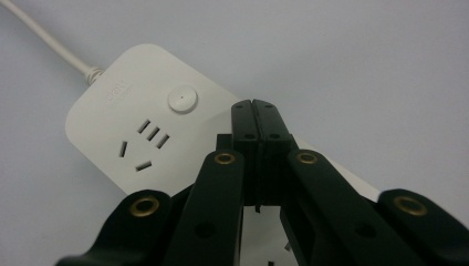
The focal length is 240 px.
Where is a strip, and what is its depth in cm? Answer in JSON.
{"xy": [137, 116], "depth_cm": 11.8}
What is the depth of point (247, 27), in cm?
17.0
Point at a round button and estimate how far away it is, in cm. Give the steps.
Location: (183, 99)
Edge pixels: (168, 99), (197, 99)
Size in the image = 197 - 168 = 29 px
True size ≈ 1.4 cm
Depth = focal length * true size / size in the image = 240 * 1.4 / 29 = 11.6 cm
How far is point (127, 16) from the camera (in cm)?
18.0
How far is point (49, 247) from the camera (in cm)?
13.2
